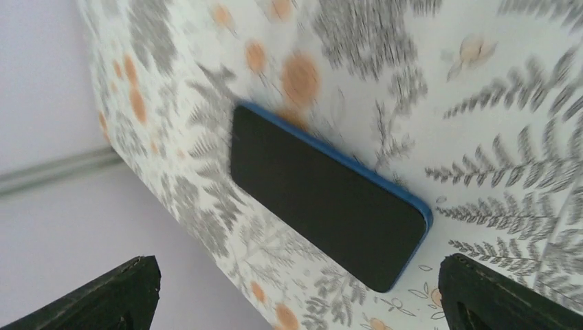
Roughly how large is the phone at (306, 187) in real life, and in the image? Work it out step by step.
Actual size ≈ 14.5 cm
Endpoints: (231, 139), (412, 255)
Apparent size = √((412 − 231)² + (255 − 139)²) = 215 px
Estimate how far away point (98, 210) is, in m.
0.435
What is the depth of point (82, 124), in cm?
47.0
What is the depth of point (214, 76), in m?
0.232
